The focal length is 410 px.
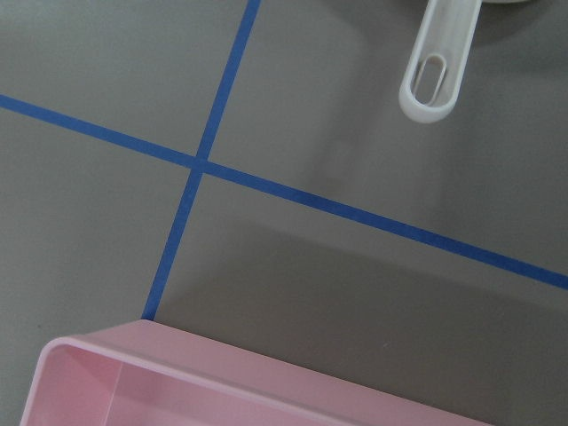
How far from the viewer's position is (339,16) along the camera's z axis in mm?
331

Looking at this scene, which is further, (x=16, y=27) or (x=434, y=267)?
(x=16, y=27)

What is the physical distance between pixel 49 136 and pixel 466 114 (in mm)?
335

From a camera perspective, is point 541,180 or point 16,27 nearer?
point 541,180

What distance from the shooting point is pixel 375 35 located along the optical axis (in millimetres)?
329

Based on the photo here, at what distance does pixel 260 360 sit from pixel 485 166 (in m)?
0.23

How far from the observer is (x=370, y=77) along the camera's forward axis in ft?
1.07

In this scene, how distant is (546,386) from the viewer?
0.31 m

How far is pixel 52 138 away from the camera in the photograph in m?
0.34

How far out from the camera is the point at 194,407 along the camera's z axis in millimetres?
317

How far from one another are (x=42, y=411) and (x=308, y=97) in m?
0.28

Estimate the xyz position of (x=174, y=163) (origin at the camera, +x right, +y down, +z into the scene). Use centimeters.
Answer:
(-8.8, -4.2, 33.1)

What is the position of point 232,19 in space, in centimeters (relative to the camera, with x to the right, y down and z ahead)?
(-4.3, -16.0, 33.6)

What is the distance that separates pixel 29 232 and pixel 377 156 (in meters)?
0.29

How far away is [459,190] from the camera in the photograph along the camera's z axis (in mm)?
318

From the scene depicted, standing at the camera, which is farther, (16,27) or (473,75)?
(16,27)

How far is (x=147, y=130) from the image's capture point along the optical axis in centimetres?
33.4

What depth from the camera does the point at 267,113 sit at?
0.33 m

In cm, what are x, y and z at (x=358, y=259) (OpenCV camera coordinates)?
(5.7, 3.4, 31.9)

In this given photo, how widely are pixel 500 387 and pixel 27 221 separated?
1.285 ft

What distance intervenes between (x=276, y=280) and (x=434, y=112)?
16.8 centimetres
